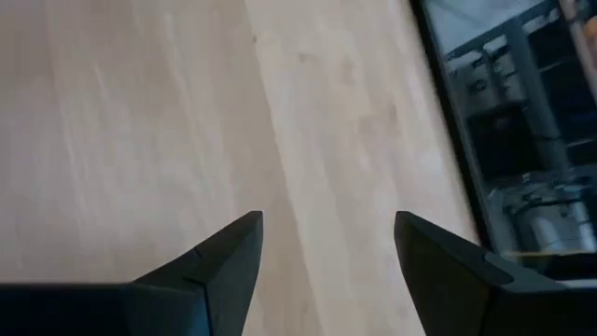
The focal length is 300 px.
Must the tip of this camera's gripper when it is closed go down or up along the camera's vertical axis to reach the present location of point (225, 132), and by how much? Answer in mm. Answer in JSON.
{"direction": "up", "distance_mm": 47}

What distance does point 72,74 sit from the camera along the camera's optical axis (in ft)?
0.57

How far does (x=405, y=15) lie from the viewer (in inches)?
17.83

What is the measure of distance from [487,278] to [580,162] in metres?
2.61

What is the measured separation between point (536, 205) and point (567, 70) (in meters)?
1.16

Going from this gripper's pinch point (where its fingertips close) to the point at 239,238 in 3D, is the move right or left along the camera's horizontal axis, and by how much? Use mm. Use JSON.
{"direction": "left", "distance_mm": 27}

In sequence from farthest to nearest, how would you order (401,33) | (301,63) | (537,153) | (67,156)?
(537,153) → (401,33) → (301,63) → (67,156)

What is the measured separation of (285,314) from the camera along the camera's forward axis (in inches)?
8.76

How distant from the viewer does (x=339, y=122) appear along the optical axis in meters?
0.31

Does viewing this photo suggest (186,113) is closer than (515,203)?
Yes

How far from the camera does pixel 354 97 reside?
0.33m

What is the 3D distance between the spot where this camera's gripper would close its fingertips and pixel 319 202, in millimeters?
159

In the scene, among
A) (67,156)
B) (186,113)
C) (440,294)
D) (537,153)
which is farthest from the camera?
(537,153)

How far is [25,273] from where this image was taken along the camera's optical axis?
0.14m

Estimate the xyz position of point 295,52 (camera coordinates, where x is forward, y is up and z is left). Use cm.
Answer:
(29.1, 11.4, 0.6)

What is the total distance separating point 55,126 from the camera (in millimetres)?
165

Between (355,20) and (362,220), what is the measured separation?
0.805 feet

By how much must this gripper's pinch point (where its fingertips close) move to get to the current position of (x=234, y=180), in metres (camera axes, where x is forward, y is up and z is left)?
(0.114, 0.011, 0.060)

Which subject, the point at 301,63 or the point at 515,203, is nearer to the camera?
the point at 301,63

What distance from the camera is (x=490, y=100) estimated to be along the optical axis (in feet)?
7.68

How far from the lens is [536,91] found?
204.9 centimetres

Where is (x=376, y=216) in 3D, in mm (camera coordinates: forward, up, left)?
(309, -47, -77)

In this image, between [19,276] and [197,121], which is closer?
[19,276]

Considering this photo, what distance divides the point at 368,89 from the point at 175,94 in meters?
0.22

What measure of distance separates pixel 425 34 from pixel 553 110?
2207 mm

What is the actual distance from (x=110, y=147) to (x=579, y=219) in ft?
10.87

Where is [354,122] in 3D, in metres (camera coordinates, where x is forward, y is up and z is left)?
(0.321, 0.050, -0.056)
